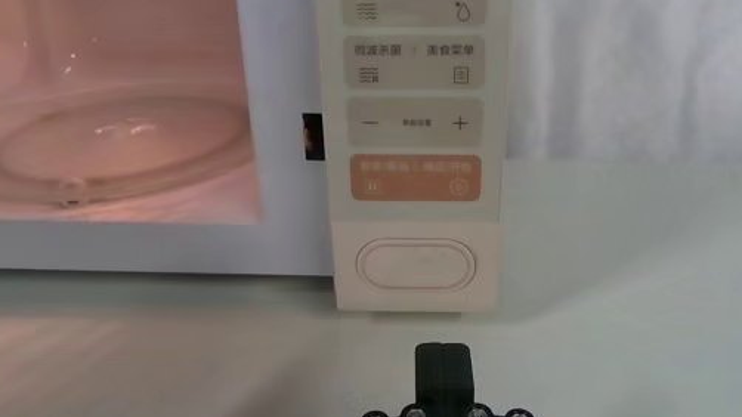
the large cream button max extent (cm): 6
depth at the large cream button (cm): 28
